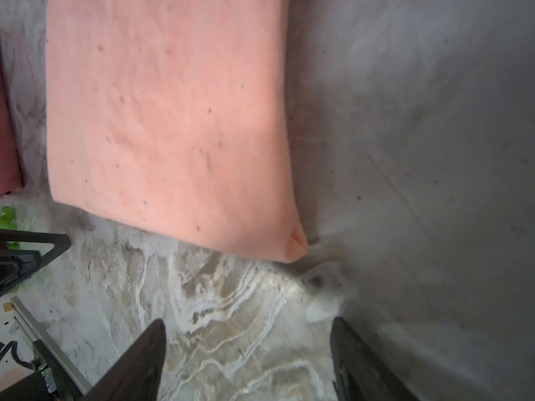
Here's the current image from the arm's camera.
To land the fingertips on the cloth at column 169, row 155, translate the gripper 0.035 m left, 0.055 m up and 0.044 m forward.
